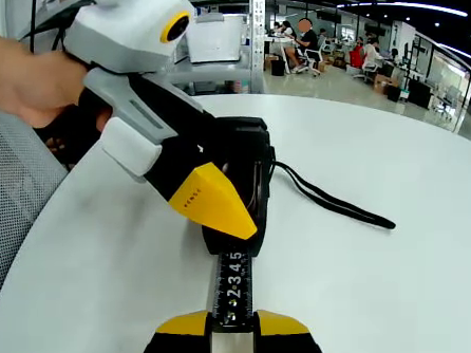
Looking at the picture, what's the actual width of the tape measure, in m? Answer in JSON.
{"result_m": 0.021}
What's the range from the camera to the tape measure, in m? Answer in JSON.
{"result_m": 0.117}
